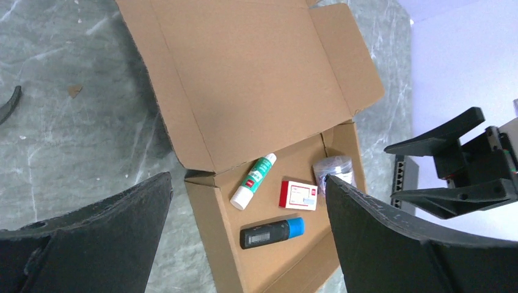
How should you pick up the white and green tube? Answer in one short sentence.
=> Grip it gently across its narrow middle and lift it straight up.
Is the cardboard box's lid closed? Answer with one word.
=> No
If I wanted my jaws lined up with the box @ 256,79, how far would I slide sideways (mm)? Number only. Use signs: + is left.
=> -3
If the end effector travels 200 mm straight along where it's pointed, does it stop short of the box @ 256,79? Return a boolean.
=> false
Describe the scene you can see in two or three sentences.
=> An open brown cardboard box sits on a mottled grey surface, with a few small items inside, including a white and green tube, a small red and white item and a black and blue cylinder. Dark gripper fingers show at the bottom edge, and another black gripper-like device reaches in from the right. A pale, lilac-tinted area fills the upper right corner.
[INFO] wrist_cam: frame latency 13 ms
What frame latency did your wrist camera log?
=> 13 ms
